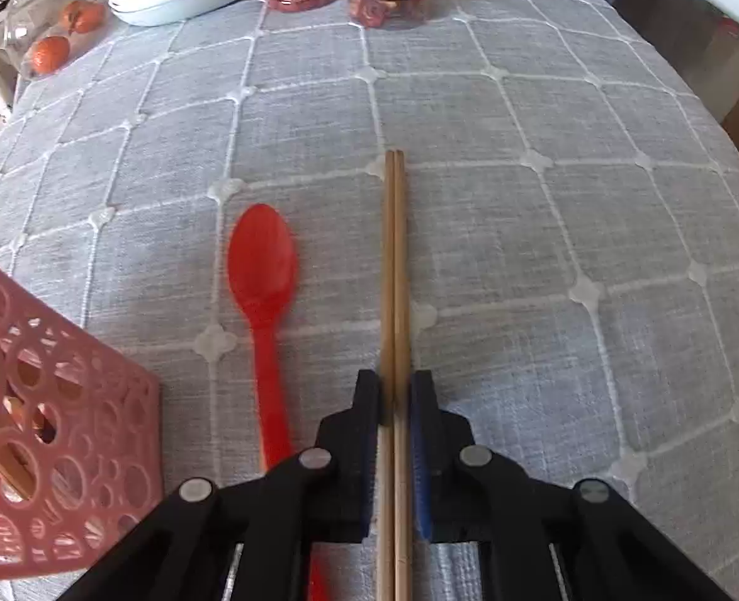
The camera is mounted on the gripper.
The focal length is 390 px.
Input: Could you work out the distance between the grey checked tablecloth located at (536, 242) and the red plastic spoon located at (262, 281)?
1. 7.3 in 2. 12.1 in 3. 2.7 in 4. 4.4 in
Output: 4
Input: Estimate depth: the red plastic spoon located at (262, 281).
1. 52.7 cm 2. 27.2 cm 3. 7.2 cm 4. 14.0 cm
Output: 4
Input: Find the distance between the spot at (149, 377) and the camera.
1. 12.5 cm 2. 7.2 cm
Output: 1
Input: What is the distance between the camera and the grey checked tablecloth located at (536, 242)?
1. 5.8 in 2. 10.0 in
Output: 1
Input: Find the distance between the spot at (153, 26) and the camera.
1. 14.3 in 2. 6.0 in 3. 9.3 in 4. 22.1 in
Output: 3
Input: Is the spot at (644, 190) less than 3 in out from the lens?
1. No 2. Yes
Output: 1
